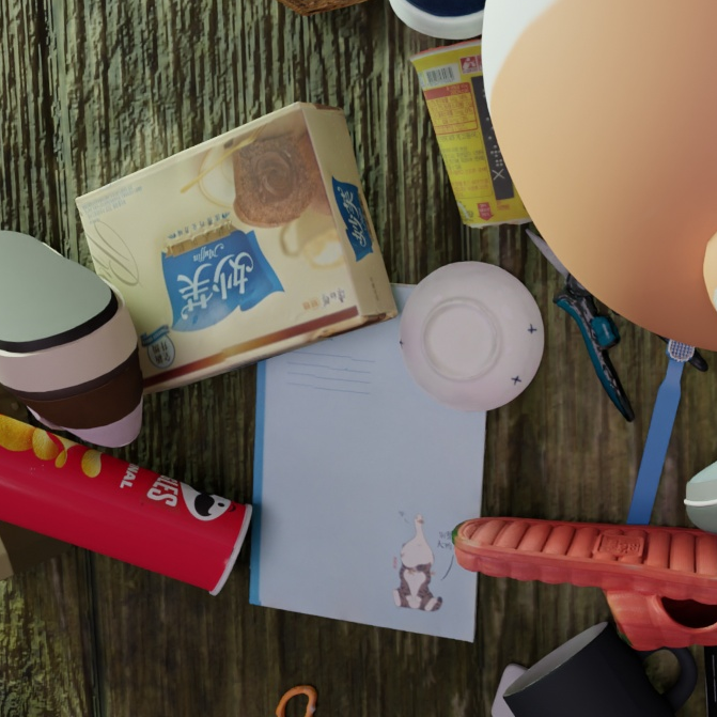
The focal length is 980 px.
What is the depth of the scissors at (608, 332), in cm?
64.5
